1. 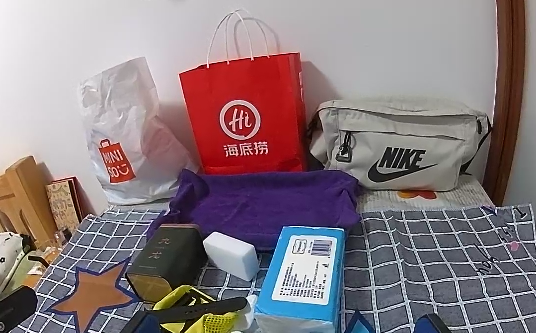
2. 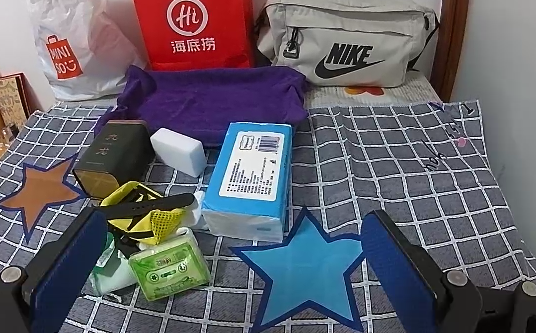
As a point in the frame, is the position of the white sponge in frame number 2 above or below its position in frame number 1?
above
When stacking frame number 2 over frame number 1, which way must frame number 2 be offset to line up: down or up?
down
